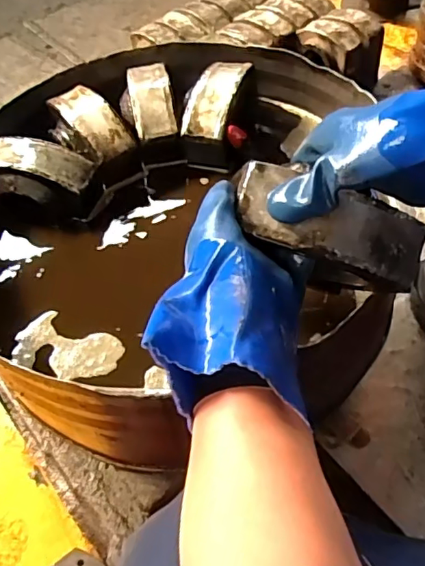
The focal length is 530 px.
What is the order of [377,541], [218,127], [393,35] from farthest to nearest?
[393,35] > [218,127] > [377,541]

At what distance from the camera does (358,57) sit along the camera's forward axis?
4.005 ft

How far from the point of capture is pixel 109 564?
30.22 inches

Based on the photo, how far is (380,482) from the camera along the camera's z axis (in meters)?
0.786

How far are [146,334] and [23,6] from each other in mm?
1942

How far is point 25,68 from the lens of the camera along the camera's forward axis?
1592mm

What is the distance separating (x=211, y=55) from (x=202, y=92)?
0.400 ft

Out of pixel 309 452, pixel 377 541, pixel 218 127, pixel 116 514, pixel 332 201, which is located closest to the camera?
pixel 309 452

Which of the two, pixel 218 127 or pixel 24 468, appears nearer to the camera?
pixel 218 127

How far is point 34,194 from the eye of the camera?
0.682m

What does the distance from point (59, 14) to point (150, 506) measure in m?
1.696

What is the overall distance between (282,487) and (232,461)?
1.09 inches

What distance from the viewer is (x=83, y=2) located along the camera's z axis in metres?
1.809

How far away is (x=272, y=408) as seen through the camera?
0.989 ft

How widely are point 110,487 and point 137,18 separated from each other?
57.19 inches

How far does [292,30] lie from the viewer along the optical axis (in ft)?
4.069

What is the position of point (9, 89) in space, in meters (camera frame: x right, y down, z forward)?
(-0.595, -0.566, 1.539)

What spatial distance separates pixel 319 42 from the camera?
119.6 cm

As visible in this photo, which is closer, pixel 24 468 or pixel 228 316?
pixel 228 316

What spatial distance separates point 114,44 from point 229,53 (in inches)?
39.61

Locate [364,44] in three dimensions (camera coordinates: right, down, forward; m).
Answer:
(0.347, -0.546, 1.197)

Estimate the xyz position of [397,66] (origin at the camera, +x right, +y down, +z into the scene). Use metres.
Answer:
(0.489, -0.573, 1.390)

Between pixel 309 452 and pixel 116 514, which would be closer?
pixel 309 452
